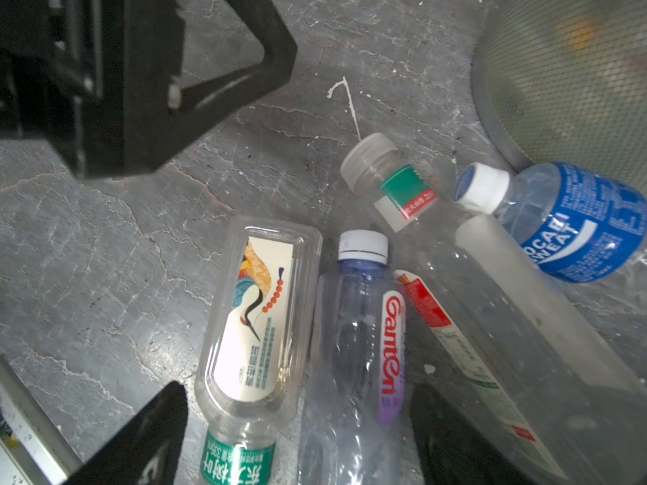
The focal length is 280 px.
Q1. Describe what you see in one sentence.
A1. Several clear plastic bottles with various labels lie on a cracked grey surface, with a metal mesh container at the upper right and dark gripper parts at the edges.

Q2. Give the two-axis move, ignoring depth, that centers the gripper on the blue-label bottle @ (x=576, y=226). [cm] Positive means right and down.
A2. (15.6, -2.0)

Q3. What forward distance along the tool axis separates the fingertips from the blue-label bottle @ (x=576, y=226) (cm)?
A3. 7.9

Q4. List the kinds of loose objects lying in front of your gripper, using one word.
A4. Bottles

Q5. Gripper aimed at the bluish Ganten bottle @ (x=355, y=344), within 1.9 centimetres? (yes/no)
A5. No

Q6. How deep is the bluish Ganten bottle @ (x=355, y=344) relative to the fingertips, in the gripper's pointing direction (cm)?
A6. 4.9

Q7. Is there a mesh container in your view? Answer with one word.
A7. Yes

